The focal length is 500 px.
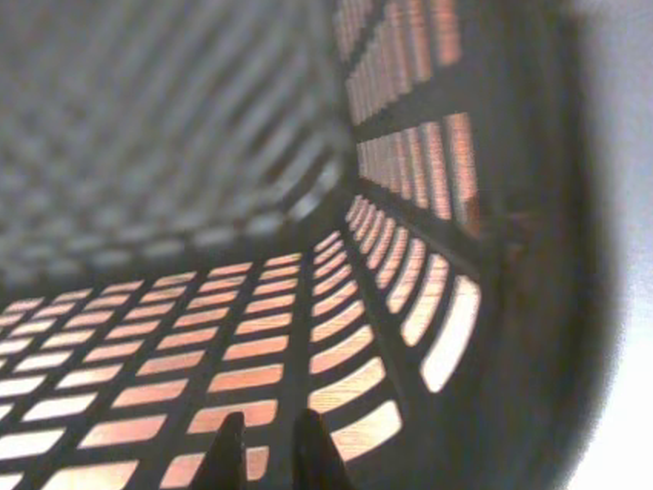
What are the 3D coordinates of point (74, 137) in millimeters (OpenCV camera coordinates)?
(-172, -73, 325)

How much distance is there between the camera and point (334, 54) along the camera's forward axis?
1.013 ft

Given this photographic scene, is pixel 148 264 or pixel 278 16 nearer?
pixel 278 16

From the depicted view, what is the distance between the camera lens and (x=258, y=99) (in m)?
0.315

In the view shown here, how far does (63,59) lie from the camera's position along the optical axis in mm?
316

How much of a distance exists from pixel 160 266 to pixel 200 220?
0.145 feet

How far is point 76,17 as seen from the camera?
31.1cm

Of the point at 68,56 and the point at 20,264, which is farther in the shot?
the point at 20,264

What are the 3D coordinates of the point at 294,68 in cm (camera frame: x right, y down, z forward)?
(-2.1, -11.0, 31.1)

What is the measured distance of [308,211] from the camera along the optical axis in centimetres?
32.7

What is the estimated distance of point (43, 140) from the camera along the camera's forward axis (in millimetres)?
326

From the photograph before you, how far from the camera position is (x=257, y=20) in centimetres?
30.7

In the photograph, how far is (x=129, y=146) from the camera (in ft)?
1.065

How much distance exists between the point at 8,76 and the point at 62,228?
0.356 ft

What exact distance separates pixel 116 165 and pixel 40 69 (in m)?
0.081

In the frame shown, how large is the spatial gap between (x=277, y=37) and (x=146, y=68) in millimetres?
88

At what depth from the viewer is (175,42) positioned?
0.312 m

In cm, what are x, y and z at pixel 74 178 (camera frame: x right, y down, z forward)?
(-17.4, -4.6, 33.0)

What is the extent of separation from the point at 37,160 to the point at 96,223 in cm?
5.9

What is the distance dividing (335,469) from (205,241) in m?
0.277
